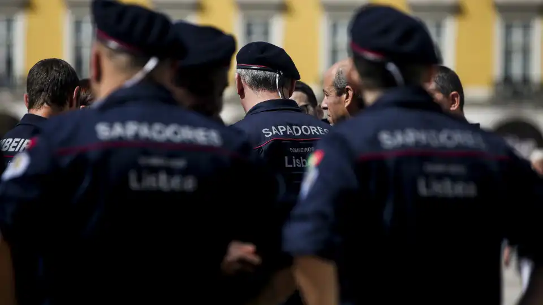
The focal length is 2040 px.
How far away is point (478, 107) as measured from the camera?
60.7 meters

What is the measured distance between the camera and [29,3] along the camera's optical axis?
60.1 metres

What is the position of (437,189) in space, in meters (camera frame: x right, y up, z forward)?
(0.44, -0.10, 5.44)

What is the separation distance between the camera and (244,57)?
949 cm

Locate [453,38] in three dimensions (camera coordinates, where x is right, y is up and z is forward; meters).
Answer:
(5.50, 3.44, 61.45)

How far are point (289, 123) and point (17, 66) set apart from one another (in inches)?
2028

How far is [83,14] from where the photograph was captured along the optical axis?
60990 millimetres

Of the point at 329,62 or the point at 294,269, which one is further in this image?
the point at 329,62

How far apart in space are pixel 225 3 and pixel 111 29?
182 feet

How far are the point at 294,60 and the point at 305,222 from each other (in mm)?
55168

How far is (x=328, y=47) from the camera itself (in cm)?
6075

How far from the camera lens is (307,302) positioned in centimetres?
566

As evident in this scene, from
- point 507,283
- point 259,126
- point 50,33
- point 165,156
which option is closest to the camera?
point 165,156

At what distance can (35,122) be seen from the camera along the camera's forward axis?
950 cm

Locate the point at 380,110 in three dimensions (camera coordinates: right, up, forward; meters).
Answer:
(0.30, 0.12, 5.62)

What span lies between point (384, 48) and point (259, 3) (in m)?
54.9

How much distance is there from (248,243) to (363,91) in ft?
1.80

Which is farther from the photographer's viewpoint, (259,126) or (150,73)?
(259,126)

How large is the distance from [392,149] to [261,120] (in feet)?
11.6

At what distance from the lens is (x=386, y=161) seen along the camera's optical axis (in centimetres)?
538

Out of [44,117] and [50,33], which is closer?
[44,117]

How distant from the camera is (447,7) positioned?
61081mm

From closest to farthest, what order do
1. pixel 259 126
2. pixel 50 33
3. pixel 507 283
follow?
pixel 259 126 < pixel 507 283 < pixel 50 33
